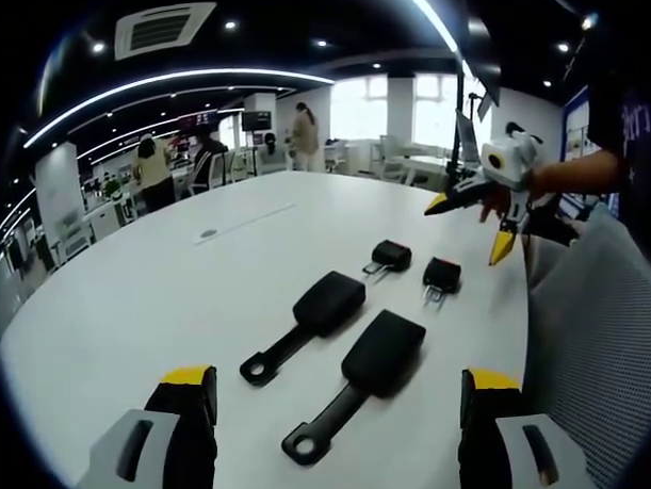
<question>Guess how far the surface at (264, 208) is from the lens. No need to be exact.</question>
<answer>605 mm from the camera.</answer>
<question>Estimate the distance that separates the surface at (383, 322) and the surface at (315, 355). No need to be exact.</question>
<answer>Around 73 mm, point to point.</answer>
<question>Depth estimate for the surface at (432, 231), please. No need to be exact.</question>
<answer>435 mm or so.</answer>
<question>In terms of distance to the camera, which is greater: the surface at (383, 322) or the surface at (281, 401)?</question>
<answer>It's the surface at (383, 322).</answer>
<question>Estimate how far from the lens the surface at (520, 167) is. No need to be exact.</question>
<answer>The surface at (520, 167) sits about 200 mm away.</answer>
<question>Estimate the distance from the camera to the surface at (315, 355). No need to be exact.</question>
<answer>202 mm, roughly.</answer>
